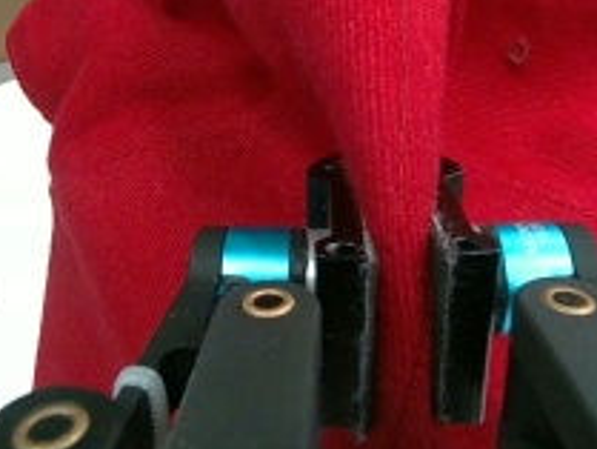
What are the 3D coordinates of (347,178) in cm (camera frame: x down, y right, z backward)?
(-0.8, 0.8, -10.3)

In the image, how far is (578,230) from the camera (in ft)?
0.28

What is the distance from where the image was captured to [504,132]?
0.15 m

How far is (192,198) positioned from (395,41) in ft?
0.19

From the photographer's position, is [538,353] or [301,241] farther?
[301,241]

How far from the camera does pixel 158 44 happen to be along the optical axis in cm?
15.3

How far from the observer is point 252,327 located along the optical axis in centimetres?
6.8

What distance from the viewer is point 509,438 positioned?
77 millimetres

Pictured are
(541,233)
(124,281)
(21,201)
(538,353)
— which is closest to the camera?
(538,353)

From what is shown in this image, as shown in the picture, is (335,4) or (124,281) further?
(124,281)

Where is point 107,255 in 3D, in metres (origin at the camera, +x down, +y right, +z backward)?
(0.006, -0.039, -0.129)

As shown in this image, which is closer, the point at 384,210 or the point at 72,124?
the point at 384,210

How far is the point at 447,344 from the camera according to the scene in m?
0.09

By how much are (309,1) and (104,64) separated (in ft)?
0.25

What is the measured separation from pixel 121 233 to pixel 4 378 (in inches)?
10.45

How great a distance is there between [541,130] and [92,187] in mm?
107

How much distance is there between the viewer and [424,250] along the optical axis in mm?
90

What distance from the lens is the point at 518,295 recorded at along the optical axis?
0.238 ft

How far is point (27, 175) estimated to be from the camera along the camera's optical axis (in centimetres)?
47.3

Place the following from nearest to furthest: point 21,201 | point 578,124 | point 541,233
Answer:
point 541,233 → point 578,124 → point 21,201

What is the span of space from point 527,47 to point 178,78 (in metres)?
0.09

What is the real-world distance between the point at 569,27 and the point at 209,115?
0.09 meters

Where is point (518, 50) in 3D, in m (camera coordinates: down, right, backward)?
(-0.044, 0.055, -0.152)
